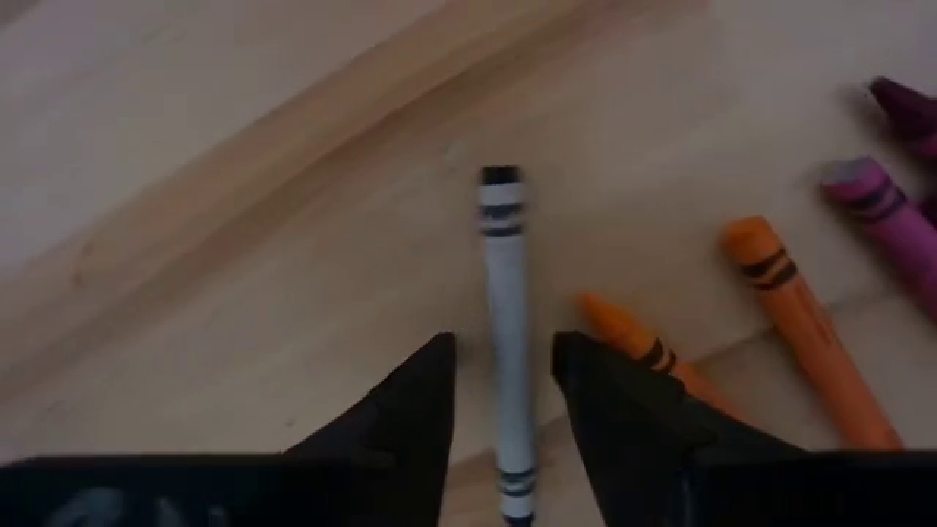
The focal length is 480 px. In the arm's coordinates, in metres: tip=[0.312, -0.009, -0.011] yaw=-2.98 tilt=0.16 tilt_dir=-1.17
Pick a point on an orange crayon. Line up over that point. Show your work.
Orange crayon: at (631, 340)
Going straight down, the gripper lands at: (515, 350)
Gap right in the image: about 0.022 m
Gap up in the image: about 0.006 m
Image right, in the arm's axes = (cos(yaw), sin(yaw)) = (cos(-2.98), sin(-2.98)) = (-0.987, -0.161)
Image up, in the arm's axes = (-sin(yaw), cos(yaw)) = (0.161, -0.987)
Move = gap right * image right + gap up * image up = 0.022 * (-0.987, -0.161) + 0.006 * (0.161, -0.987) = (-0.021, -0.009) m
New position = tip + move = (0.312, -0.009) + (-0.021, -0.009) = (0.291, -0.018) m
Length of the move = sqrt((-0.021)^2 + (-0.009)^2) = 0.023 m
Lined up before moving (within 0.02 m)? 0.023 >= 0.02, so no
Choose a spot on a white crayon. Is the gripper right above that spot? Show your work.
White crayon: at (504, 299)
Going straight down, the gripper lands at: (515, 350)
Gap right in the image: about -0.004 m
Gap up in the image: about 0.014 m
Image right, in the arm's axes = (cos(yaw), sin(yaw)) = (cos(-2.98), sin(-2.98)) = (-0.987, -0.161)
Image up, in the arm's axes = (-sin(yaw), cos(yaw)) = (0.161, -0.987)
Move = gap right * image right + gap up * image up = -0.004 * (-0.987, -0.161) + 0.014 * (0.161, -0.987) = (0.006, -0.013) m
New position = tip + move = (0.312, -0.009) + (0.006, -0.013) = (0.318, -0.022) m
Length of the move = sqrt(0.006^2 + (-0.013)^2) = 0.014 m
Lined up (within 0.02 m)? 0.014 < 0.02, so yes
